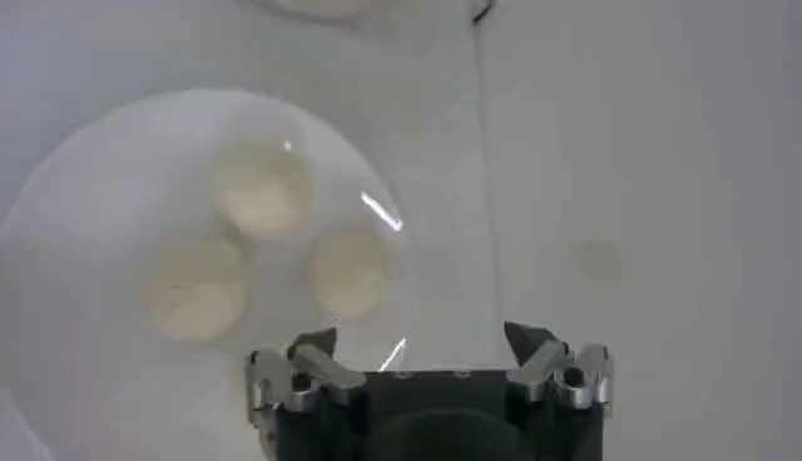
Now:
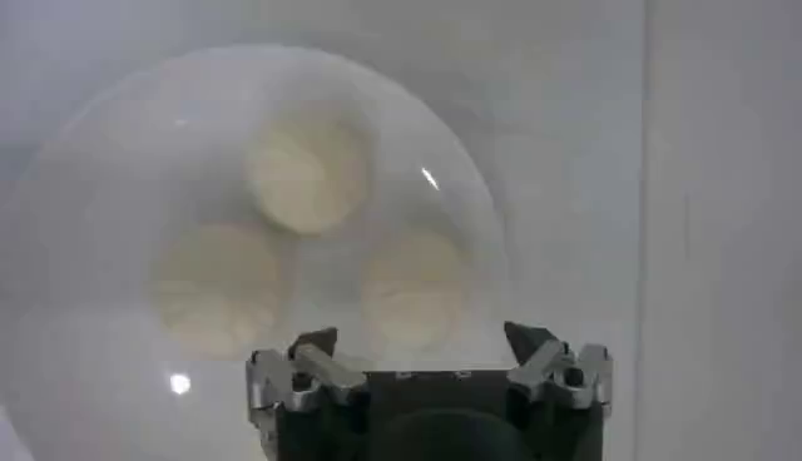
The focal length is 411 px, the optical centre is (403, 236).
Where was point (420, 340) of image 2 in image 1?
[354, 313]
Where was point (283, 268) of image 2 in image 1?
[247, 267]
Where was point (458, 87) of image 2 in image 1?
[358, 124]
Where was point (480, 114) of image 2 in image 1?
[375, 144]
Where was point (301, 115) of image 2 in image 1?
[250, 146]
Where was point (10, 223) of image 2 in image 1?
out of view
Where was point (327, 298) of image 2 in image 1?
[283, 288]
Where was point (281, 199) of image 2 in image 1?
[239, 212]
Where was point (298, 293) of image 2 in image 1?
[261, 286]
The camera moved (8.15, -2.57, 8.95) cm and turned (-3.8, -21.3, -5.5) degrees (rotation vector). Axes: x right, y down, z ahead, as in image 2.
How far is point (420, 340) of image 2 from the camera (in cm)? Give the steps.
Match in image 1: (354, 313)
Lens distortion: small
Without the rotation = (354, 313) rotated by (3.8, 21.3, 5.5) degrees = (503, 289)
Disparity in x = 503 − 420 = 83 px
Pixels from centre = 503 − 403 = 100 px
Depth = (focal length × move right − pixels from centre × move ahead) / disparity = (411 × 8.15 − 100 × 8.95) / 83 = (3349.65 − 895) / 83 = 2454.65 / 83 = 29.6 cm
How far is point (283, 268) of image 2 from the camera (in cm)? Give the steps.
Match in image 1: (247, 267)
Lens distortion: small
Without the rotation = (247, 267) rotated by (3.8, 21.3, 5.5) degrees = (406, 231)
Disparity in x = 406 − 283 = 123 px
Pixels from centre = 406 − 403 = 3 px
Depth = (focal length × move right − pixels from centre × move ahead) / disparity = (411 × 8.15 − 3 × 8.95) / 123 = (3349.65 − 26.85) / 123 = 3322.8 / 123 = 27.0 cm
